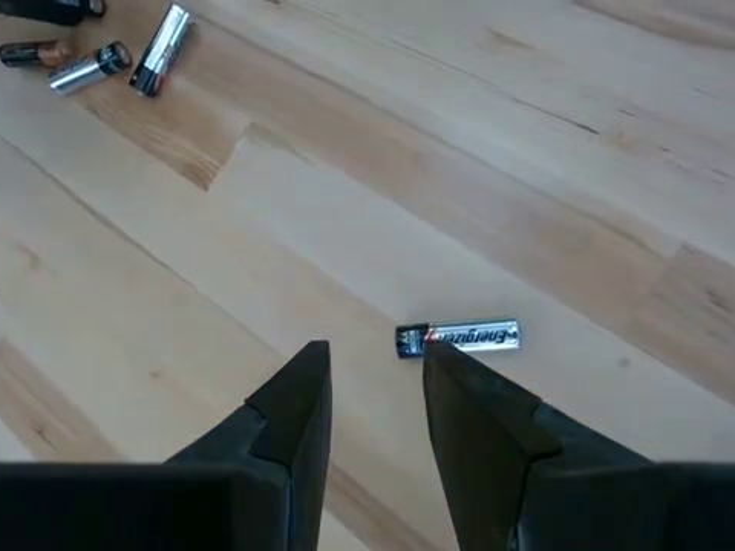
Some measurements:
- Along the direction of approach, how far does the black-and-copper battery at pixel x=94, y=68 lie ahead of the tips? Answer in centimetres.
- 20.7 centimetres
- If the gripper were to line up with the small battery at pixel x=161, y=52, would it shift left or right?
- Left
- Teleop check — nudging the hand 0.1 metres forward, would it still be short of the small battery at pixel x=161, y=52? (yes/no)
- Yes
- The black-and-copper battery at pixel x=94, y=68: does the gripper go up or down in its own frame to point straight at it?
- Up
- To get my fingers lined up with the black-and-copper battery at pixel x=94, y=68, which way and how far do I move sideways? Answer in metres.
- 0.141 metres to the left
